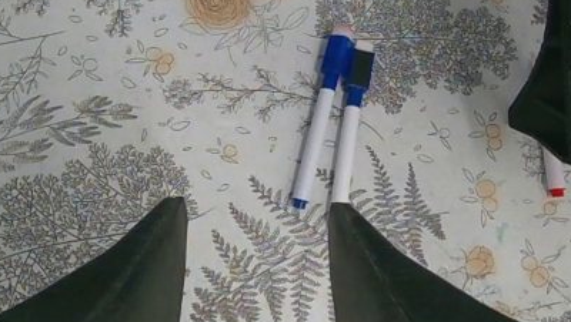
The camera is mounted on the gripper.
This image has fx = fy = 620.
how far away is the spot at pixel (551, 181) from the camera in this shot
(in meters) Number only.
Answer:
0.378
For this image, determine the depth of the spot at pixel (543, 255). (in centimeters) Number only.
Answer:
37.5
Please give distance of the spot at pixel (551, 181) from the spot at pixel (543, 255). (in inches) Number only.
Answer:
1.8
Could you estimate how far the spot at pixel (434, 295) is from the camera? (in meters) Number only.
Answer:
0.092
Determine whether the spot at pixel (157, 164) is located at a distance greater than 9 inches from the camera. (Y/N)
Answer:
Y
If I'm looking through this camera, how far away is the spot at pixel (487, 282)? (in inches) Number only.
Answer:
14.4
